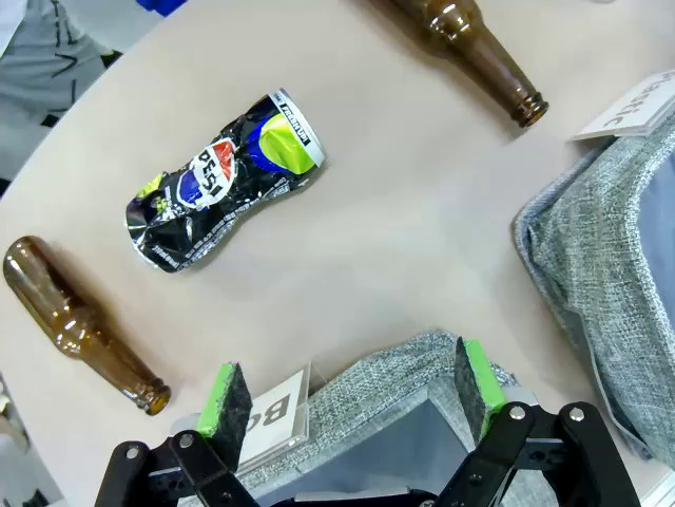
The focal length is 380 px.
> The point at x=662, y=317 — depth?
It's roughly 11 cm from the lens.
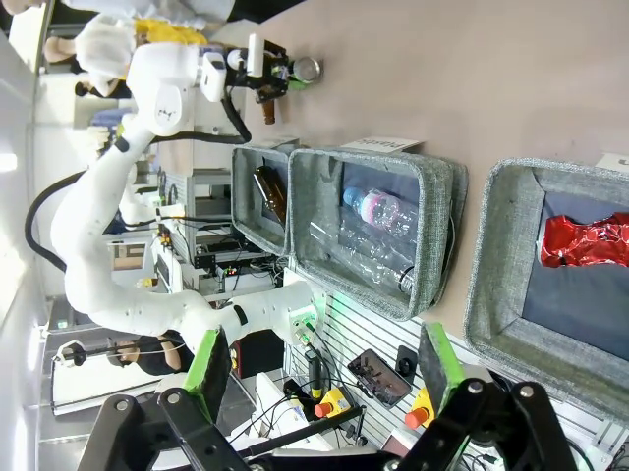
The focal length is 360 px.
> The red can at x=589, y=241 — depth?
It's roughly 28 cm from the lens.
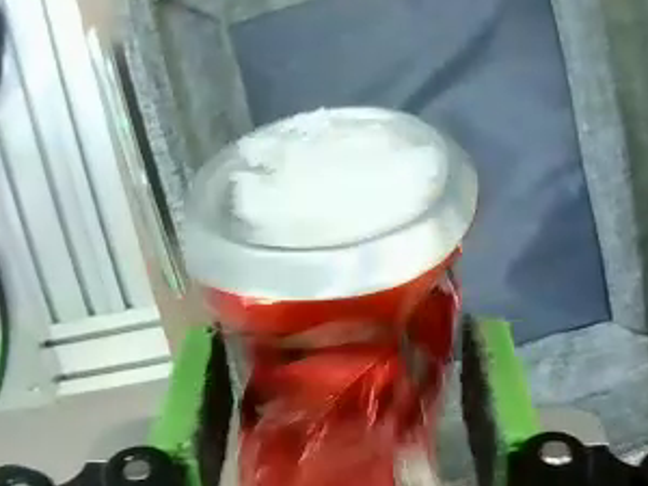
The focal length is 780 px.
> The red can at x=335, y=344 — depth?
It's roughly 12 cm from the lens.
